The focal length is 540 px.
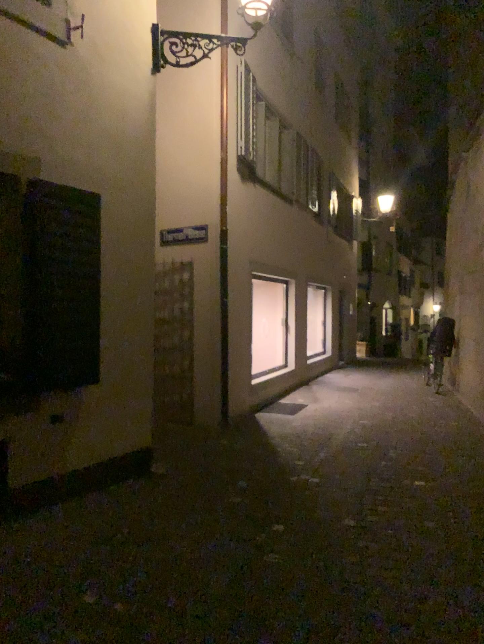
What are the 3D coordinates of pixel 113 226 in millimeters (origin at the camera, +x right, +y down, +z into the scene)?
(-1101, -821, 4621)

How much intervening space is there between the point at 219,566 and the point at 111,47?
4.13 m

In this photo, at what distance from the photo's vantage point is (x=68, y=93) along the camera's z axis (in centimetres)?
411

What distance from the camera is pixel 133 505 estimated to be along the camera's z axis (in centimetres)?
410

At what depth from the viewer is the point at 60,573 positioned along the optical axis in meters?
3.11

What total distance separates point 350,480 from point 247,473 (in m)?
0.92

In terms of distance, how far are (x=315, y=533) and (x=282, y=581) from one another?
655mm

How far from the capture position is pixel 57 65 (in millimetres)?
4016

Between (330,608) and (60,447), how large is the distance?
7.72 feet

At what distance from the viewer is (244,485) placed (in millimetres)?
4628

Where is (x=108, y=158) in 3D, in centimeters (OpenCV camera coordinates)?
(-112, -138, 453)

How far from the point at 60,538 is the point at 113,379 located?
1469mm

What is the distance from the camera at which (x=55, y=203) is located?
3.91 m

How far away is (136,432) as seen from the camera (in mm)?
4930

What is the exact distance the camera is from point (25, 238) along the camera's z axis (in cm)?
387

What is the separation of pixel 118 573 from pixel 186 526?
75 cm

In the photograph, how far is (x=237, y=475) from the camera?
4.85 m

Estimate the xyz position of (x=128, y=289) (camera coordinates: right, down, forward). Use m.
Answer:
(-1.01, -0.29, 4.80)
